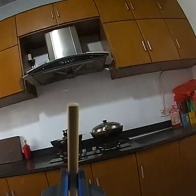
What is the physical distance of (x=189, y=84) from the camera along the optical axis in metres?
1.862

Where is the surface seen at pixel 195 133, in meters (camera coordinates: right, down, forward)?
(0.896, 0.276, 1.355)

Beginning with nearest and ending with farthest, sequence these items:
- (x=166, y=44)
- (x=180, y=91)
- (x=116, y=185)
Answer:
(x=116, y=185), (x=166, y=44), (x=180, y=91)

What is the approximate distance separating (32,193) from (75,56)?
1.256m

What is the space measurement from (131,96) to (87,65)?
2.031ft

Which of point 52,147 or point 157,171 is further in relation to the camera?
point 52,147

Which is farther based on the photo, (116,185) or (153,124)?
(153,124)

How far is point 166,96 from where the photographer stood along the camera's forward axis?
1.971m

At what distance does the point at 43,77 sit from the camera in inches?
65.61

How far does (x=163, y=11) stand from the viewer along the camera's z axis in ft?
5.802

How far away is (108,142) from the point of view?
1.567 metres

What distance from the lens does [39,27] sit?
1655mm

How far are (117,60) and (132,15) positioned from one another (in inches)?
23.91

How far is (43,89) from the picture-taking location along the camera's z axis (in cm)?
191.6

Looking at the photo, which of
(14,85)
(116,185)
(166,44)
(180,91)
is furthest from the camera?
(180,91)

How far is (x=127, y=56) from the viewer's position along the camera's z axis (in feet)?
5.396

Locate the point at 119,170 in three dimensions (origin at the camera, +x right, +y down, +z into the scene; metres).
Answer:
(0.185, 0.565, 1.272)

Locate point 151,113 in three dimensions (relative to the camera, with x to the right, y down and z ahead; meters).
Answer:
(0.619, 0.167, 1.924)

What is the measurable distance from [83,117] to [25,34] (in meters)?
1.107

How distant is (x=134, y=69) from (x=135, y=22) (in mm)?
523

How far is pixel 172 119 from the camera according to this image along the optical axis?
1856 mm

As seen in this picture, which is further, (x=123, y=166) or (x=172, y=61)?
(x=172, y=61)

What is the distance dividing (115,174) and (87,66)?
3.518 ft
